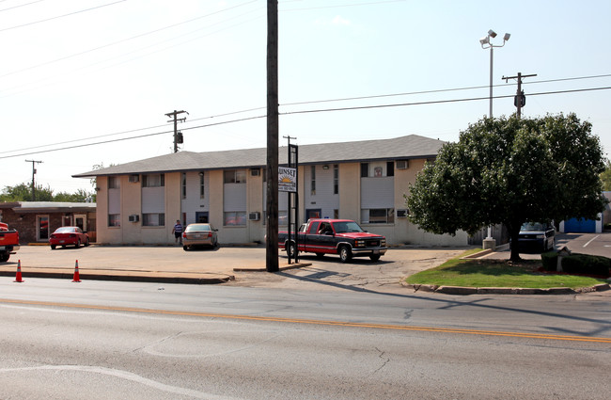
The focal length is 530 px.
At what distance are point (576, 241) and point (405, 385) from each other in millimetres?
31775

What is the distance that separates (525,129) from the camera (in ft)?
59.0

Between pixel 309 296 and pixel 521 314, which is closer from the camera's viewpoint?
pixel 521 314

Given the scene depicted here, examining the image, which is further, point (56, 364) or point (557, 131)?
point (557, 131)

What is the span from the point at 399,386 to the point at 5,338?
6193mm

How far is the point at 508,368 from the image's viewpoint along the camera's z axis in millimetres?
6027

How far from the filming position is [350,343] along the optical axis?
7496 millimetres

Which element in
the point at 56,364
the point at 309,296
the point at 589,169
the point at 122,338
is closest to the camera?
the point at 56,364

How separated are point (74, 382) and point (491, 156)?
1569 cm

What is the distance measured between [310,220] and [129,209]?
2248cm

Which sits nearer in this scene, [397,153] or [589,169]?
[589,169]

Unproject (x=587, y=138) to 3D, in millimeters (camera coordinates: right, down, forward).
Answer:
(9943, -2158, 18891)

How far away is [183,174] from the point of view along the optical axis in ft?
132

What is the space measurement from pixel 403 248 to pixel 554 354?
24312mm

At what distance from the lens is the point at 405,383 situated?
5566 mm

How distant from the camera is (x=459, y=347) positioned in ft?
23.2

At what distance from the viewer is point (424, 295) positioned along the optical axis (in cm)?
1326

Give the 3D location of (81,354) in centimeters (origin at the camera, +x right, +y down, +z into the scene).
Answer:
(-298, 205, 710)

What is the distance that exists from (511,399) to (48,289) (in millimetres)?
13627

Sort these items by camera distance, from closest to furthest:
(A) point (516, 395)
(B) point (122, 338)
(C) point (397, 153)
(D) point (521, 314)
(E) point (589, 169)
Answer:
(A) point (516, 395), (B) point (122, 338), (D) point (521, 314), (E) point (589, 169), (C) point (397, 153)

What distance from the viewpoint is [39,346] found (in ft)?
24.9

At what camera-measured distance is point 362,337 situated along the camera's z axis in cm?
785

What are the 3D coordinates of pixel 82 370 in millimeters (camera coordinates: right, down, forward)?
(-2636, 2009, 6316)
